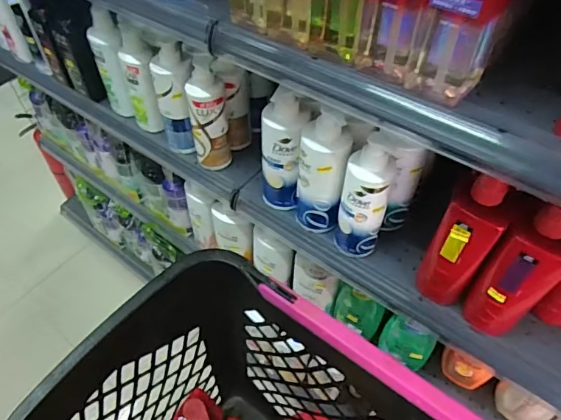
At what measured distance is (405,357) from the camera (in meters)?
0.902

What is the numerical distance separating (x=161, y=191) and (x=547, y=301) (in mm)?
830

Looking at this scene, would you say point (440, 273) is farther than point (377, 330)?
No

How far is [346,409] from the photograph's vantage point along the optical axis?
653mm

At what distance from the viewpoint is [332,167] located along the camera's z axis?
0.663 m

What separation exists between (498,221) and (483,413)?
0.555 metres

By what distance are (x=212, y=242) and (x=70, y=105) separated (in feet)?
1.683

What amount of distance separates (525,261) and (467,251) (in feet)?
0.248

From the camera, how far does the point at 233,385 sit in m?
0.914

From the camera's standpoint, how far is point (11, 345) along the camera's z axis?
144.3 cm

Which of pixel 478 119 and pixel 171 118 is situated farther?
pixel 171 118

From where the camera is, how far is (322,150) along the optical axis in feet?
2.106

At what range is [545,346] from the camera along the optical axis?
0.677 metres

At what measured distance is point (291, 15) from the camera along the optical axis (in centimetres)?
53.9

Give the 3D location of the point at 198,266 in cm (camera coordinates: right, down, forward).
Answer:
(-11.5, 7.9, 62.6)

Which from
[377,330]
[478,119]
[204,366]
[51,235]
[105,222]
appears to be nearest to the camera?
[478,119]

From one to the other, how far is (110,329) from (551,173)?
20.17 inches

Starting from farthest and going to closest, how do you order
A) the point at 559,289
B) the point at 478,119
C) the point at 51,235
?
1. the point at 51,235
2. the point at 559,289
3. the point at 478,119

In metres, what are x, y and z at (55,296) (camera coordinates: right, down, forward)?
(-0.772, 0.297, 1.504)

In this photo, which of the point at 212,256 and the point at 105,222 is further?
the point at 105,222

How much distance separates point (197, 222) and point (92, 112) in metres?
0.370

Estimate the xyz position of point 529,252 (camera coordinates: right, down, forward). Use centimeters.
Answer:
(27.9, 4.8, 53.0)

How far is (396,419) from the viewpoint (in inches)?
22.88
